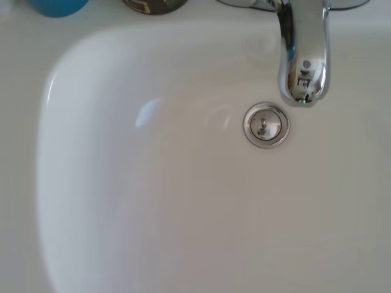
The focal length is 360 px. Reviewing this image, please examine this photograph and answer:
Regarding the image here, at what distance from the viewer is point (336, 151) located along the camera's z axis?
0.430 m

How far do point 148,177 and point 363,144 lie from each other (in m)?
0.254

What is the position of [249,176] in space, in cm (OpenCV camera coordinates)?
(5.8, 3.2, 43.1)

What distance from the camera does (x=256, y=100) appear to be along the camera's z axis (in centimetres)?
43.6

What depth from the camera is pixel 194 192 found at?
1.411ft

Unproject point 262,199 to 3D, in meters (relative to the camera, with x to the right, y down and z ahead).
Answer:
(0.072, 0.060, 0.429)

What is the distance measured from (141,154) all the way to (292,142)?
0.178 meters

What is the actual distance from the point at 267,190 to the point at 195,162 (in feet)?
0.296

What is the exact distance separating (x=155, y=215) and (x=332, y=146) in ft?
0.726

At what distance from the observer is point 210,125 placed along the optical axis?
434mm

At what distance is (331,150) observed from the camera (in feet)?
1.411

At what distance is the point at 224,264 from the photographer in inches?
16.59

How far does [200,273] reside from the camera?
16.54 inches

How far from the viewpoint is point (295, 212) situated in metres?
0.426
